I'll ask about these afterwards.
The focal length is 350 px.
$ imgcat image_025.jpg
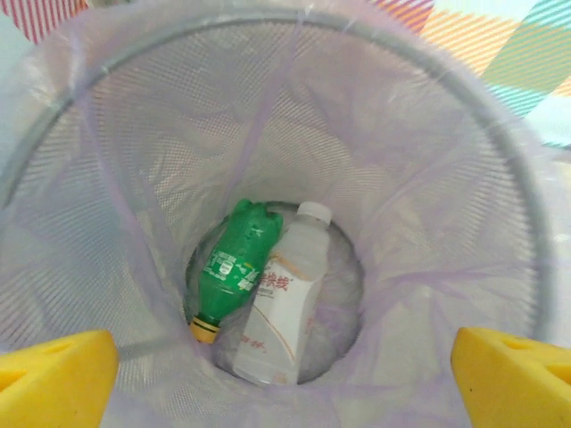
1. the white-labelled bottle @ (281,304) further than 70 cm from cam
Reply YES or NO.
NO
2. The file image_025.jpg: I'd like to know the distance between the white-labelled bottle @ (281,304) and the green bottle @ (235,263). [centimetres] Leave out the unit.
6.9
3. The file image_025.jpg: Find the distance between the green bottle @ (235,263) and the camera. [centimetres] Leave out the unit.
39.9
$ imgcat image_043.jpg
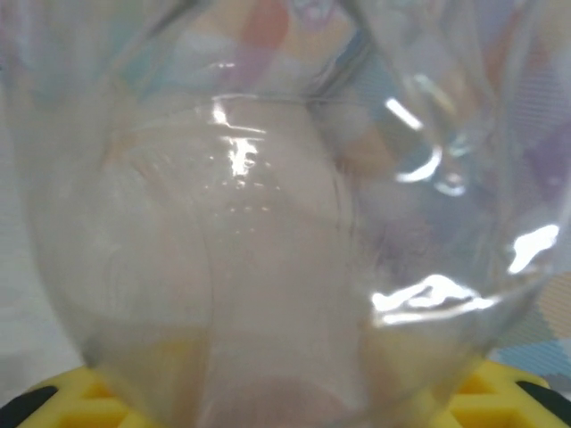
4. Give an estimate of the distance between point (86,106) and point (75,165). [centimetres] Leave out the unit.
6.3
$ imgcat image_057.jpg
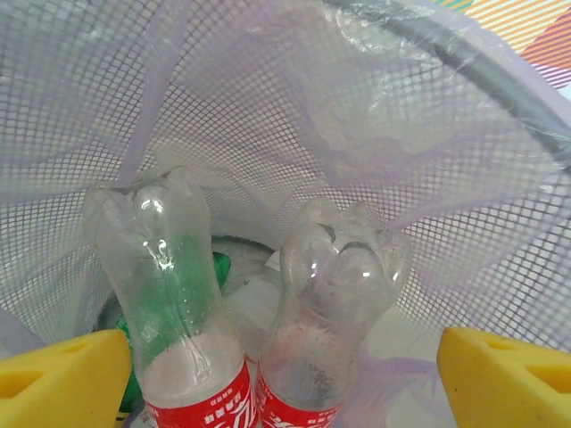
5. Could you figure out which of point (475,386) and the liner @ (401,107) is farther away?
liner @ (401,107)
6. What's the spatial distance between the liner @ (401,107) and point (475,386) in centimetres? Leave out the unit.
7.9
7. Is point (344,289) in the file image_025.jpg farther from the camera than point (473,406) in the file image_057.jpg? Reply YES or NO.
YES
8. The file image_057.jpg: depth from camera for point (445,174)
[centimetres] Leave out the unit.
12.2
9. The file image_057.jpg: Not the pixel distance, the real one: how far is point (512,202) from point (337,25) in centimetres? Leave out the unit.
8.0
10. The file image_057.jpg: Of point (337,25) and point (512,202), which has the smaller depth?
point (337,25)
